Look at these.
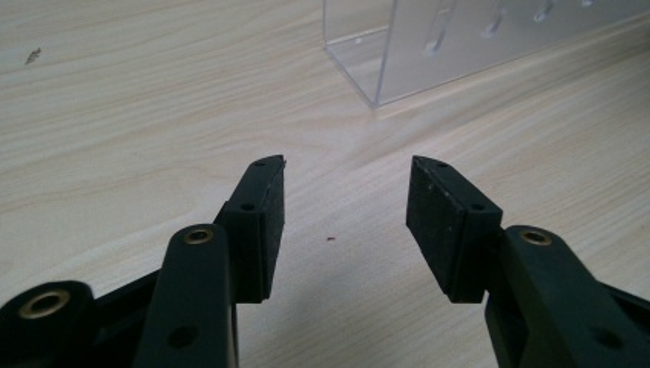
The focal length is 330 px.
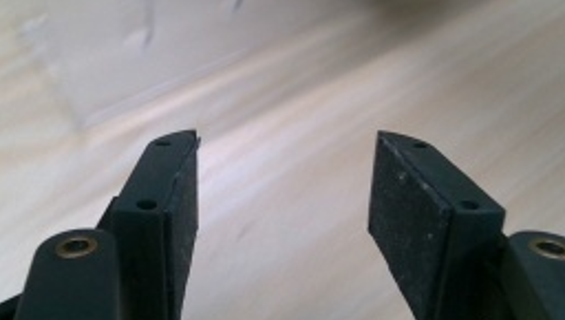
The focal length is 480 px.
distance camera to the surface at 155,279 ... 3 inches
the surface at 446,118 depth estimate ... 8 inches
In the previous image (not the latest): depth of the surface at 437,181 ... 4 inches
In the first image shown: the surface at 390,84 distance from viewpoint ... 7 inches
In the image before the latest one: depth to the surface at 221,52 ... 8 inches
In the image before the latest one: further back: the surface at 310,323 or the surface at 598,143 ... The surface at 598,143
